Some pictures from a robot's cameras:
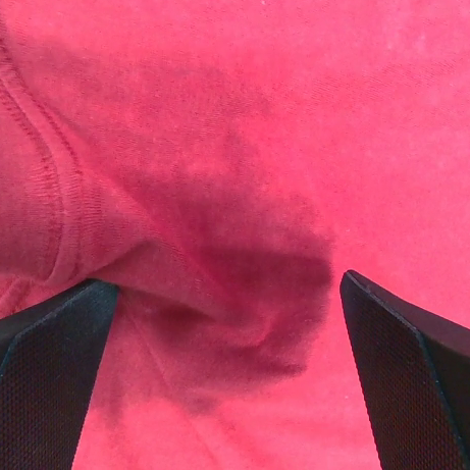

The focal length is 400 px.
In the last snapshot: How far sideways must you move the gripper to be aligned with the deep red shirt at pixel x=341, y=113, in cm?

My estimate is 4.3 centimetres to the right.

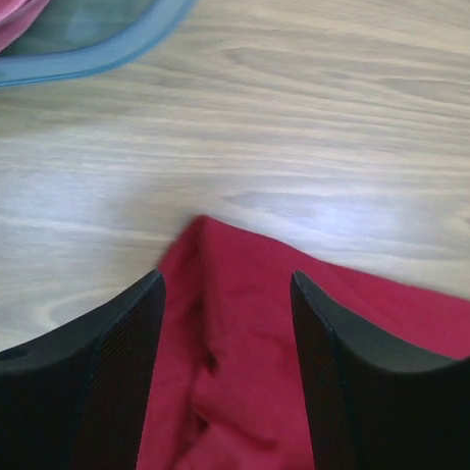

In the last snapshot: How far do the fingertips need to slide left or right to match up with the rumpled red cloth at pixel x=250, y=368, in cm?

It comes to 1.2 centimetres to the right.

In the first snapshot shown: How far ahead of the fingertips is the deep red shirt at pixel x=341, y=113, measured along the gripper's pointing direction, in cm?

Close to 4.6 centimetres.

